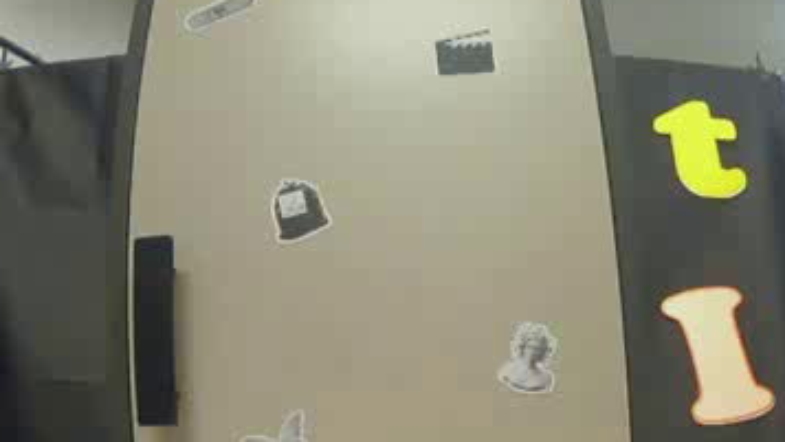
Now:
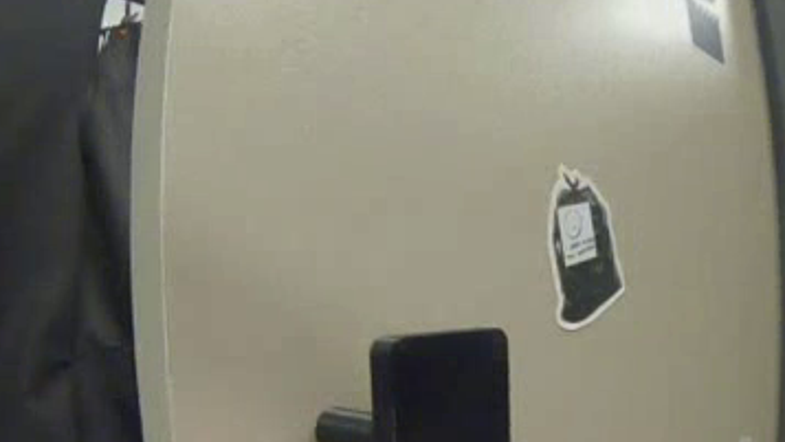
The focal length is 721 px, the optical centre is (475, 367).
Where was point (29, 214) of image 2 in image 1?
out of view
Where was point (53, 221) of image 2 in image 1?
out of view
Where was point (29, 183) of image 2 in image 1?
out of view
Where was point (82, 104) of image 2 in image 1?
out of view
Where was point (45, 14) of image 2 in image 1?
out of view
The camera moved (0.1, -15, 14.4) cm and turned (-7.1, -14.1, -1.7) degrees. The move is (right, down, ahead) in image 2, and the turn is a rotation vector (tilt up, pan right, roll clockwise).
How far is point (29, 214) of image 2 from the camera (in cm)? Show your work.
Match in image 1: out of view, so can't triangulate
Depth ≈ 103.7 cm
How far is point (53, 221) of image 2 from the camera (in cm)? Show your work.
Match in image 1: out of view, so can't triangulate
Depth ≈ 108.6 cm
